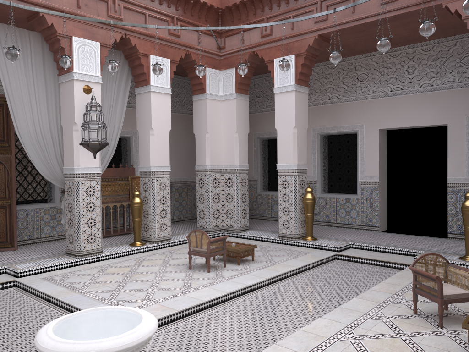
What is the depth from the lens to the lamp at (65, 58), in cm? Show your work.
Edge pixels: (64, 17), (72, 63)
Actual size across the line of sight ≈ 31.0 cm
Size in the image = sqrt((72 - 64)^2 + (63 - 17)^2) = 47 px
Focal length ≈ 410 px
Distance = focal length * actual size / size in the image = 410 * 31.0 / 47 = 270.4 cm
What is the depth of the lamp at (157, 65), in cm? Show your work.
Edge pixels: (156, 25), (158, 76)
Actual size across the line of sight ≈ 37.1 cm
Size in the image = sqrt((158 - 156)^2 + (76 - 25)^2) = 51 px
Distance = focal length * actual size / size in the image = 410 * 37.1 / 51 = 298.3 cm
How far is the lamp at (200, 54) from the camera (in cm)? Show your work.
Edge pixels: (200, 30), (196, 74)
Actual size across the line of sight ≈ 32.2 cm
Size in the image = sqrt((200 - 196)^2 + (74 - 30)^2) = 44 px
Distance = focal length * actual size / size in the image = 410 * 32.2 / 44 = 300.0 cm
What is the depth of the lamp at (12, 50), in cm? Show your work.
Edge pixels: (10, 3), (19, 54)
Actual size across the line of sight ≈ 31.8 cm
Size in the image = sqrt((19 - 10)^2 + (54 - 3)^2) = 52 px
Distance = focal length * actual size / size in the image = 410 * 31.8 / 52 = 250.7 cm
